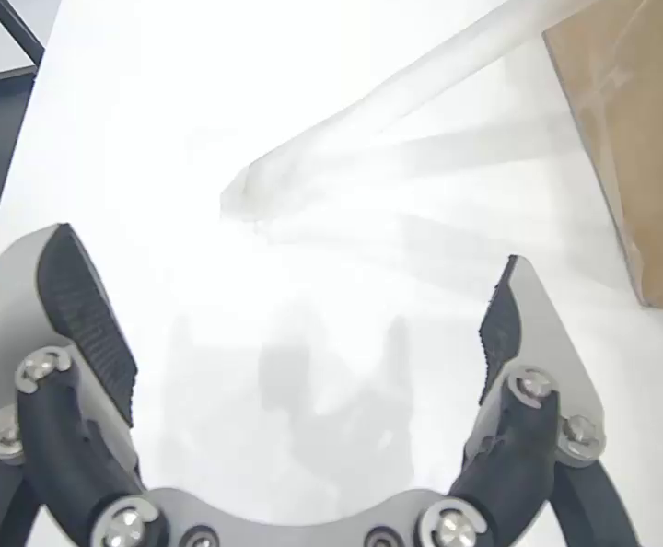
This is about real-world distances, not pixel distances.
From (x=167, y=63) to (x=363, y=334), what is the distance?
24.8cm

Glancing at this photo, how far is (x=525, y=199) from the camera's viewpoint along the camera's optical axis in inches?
10.00

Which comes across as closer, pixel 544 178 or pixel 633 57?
pixel 633 57

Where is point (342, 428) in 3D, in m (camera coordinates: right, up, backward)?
(0.005, -0.074, -0.218)

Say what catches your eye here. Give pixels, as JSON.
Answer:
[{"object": "loose clear tape strip", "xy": [523, 19]}]

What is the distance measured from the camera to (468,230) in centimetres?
25.0

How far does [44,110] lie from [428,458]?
34.4 centimetres

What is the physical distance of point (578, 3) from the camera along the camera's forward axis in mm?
145

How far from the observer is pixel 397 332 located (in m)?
0.233

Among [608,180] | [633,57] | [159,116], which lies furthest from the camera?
[159,116]

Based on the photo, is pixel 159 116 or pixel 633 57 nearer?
pixel 633 57

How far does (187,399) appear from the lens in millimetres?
226

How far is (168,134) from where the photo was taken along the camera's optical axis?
0.938 ft

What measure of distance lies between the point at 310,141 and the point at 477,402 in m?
0.154

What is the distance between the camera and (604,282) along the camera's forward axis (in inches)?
9.28

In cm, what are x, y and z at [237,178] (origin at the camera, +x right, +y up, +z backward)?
(-5.9, 6.0, -26.9)

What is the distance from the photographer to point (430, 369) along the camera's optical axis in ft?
0.740

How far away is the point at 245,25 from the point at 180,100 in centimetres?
8.2
